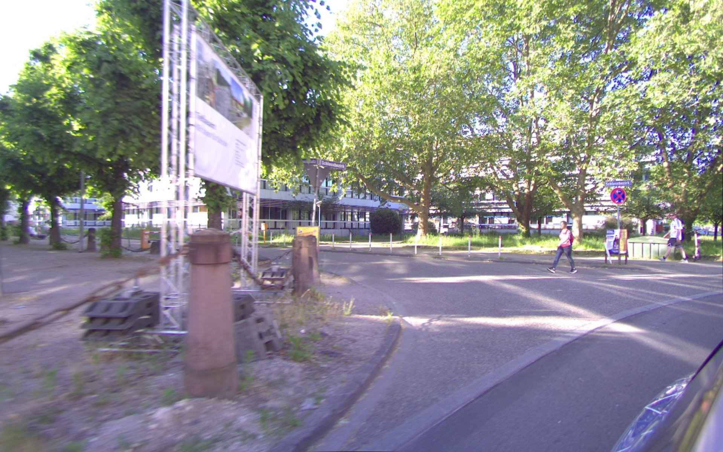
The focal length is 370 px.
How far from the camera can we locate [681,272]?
36.4 feet

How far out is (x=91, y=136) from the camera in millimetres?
7402

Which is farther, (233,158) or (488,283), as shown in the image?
(488,283)

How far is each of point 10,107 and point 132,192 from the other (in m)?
4.14

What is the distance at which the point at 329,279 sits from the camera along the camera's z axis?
9601 millimetres

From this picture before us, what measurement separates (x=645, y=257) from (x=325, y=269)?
1321 cm

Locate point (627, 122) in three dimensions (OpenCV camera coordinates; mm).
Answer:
(12538, -4405, 17272)

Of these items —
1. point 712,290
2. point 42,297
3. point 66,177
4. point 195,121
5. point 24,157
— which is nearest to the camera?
point 195,121

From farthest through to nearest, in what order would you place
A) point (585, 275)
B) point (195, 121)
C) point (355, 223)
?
point (355, 223), point (585, 275), point (195, 121)

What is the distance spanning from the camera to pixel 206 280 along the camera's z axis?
596cm

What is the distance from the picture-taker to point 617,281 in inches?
371

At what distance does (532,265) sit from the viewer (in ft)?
42.6

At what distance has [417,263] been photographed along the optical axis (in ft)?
45.1

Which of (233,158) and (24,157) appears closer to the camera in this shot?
(233,158)

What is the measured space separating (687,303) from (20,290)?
1271cm

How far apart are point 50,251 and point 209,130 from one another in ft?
58.2

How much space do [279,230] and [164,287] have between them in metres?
28.7

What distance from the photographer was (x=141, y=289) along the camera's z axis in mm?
7607

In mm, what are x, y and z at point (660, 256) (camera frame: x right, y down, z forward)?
(12489, 1382, 15385)

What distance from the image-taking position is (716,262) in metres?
13.4

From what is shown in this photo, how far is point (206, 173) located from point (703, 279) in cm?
1223

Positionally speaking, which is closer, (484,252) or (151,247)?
(151,247)

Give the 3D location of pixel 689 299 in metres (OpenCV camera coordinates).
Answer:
(6.53, 1.46, 7.33)
